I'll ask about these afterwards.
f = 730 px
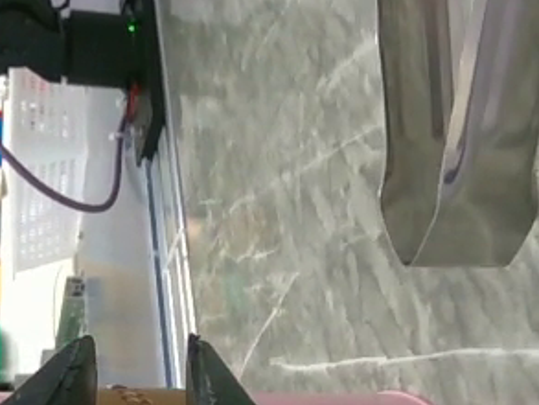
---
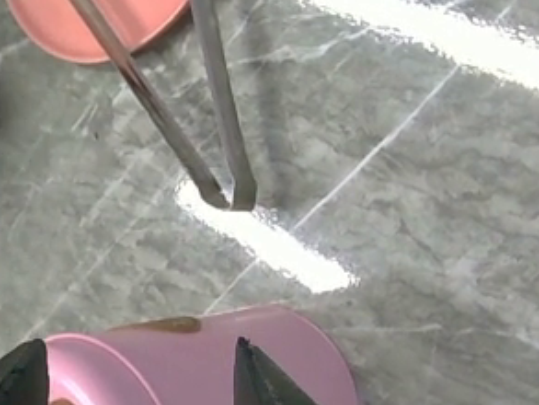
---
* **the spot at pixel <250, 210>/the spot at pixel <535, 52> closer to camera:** the spot at pixel <535, 52>
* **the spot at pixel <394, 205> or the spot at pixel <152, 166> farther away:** the spot at pixel <152, 166>
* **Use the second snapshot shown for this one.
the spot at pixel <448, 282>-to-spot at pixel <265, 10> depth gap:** 5.4 cm
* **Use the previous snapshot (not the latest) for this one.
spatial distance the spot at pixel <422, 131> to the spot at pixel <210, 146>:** 27.9 cm
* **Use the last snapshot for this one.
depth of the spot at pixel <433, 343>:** 34.9 cm
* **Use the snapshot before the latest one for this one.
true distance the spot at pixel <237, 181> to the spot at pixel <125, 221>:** 34.3 cm
